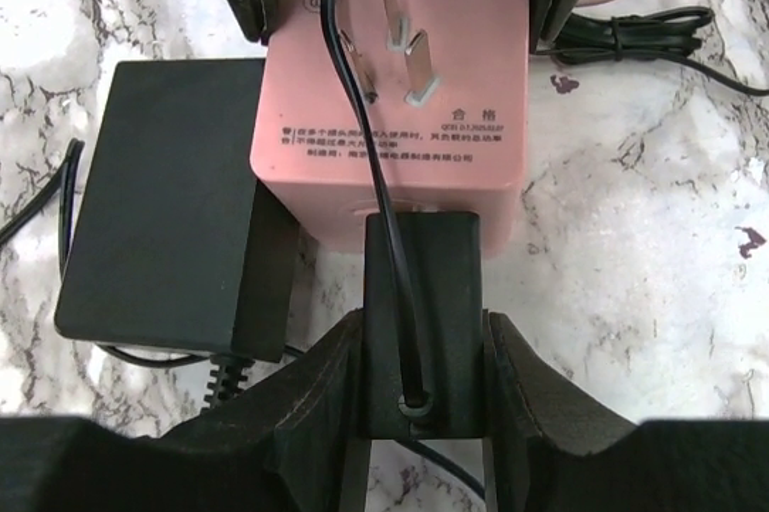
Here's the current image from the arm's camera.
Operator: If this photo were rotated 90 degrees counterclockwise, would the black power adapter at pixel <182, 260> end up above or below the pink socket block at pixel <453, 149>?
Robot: below
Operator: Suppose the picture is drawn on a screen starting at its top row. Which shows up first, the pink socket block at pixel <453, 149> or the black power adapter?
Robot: the pink socket block
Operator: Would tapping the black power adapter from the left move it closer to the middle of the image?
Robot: yes
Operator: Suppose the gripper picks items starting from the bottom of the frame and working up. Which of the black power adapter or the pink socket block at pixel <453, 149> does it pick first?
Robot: the black power adapter
